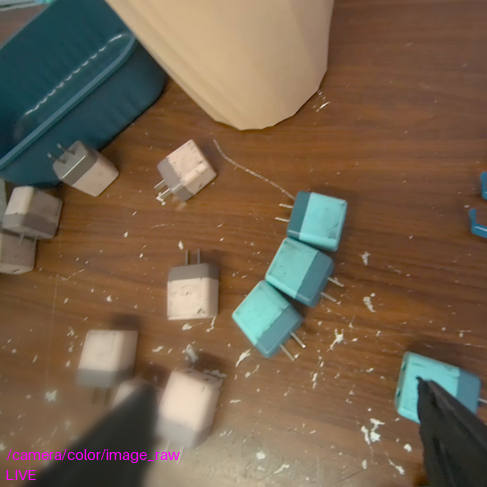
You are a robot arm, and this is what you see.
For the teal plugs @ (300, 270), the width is 4.8 centimeters.
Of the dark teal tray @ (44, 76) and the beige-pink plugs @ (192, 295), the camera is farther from the dark teal tray.
